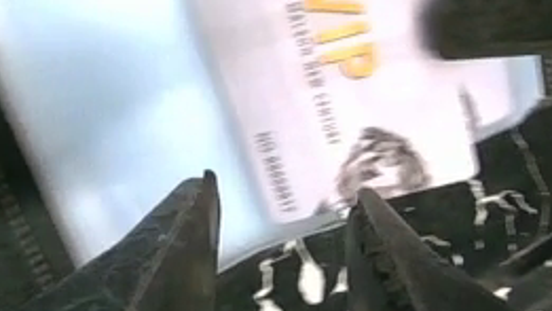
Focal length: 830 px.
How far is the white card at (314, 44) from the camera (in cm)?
18.9
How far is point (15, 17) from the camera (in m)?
0.18
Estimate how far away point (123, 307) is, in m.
0.09
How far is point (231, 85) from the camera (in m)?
0.20
